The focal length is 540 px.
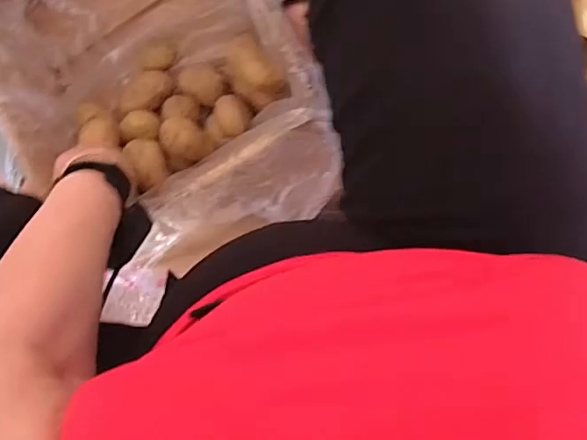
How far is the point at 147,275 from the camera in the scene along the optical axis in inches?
22.34

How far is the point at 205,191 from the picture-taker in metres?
0.526

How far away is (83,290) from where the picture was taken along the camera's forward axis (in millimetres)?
361

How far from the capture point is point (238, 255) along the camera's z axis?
1.206ft

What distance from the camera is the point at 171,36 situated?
2.197 feet

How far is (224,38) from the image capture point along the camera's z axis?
0.626 metres
